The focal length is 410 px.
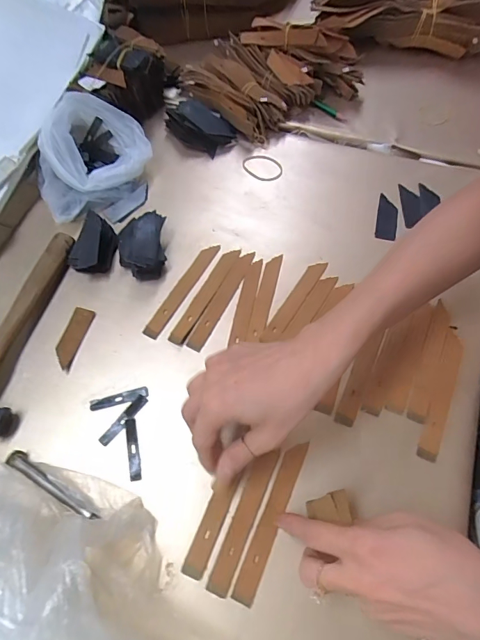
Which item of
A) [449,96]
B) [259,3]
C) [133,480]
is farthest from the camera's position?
[259,3]

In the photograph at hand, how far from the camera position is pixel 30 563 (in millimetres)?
271

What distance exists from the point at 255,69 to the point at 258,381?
0.464 m

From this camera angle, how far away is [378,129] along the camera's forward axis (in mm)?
524

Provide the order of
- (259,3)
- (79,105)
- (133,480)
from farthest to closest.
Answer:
(259,3)
(79,105)
(133,480)

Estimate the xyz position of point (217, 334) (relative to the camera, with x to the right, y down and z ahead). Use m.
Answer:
(-0.023, 0.015, 0.406)

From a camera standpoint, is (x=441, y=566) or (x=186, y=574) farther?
(x=186, y=574)

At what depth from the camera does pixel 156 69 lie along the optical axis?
1.745 feet

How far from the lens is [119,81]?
500 millimetres

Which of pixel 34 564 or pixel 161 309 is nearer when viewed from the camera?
pixel 34 564

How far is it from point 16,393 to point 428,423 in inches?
14.99

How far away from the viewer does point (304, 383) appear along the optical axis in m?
0.285

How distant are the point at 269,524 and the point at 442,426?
0.172 meters

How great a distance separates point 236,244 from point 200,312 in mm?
94

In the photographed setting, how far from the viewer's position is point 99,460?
35.0 cm

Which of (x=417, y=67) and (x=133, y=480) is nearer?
(x=133, y=480)

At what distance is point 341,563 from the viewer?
27.1 centimetres

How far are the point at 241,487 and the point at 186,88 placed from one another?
1.709 ft

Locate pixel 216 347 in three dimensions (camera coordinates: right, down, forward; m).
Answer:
(-0.024, 0.027, 0.402)

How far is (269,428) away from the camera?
0.290 meters

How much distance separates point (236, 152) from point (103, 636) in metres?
0.501

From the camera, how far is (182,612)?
0.974ft

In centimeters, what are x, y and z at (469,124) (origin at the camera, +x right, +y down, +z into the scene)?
(29.5, -25.1, 52.2)
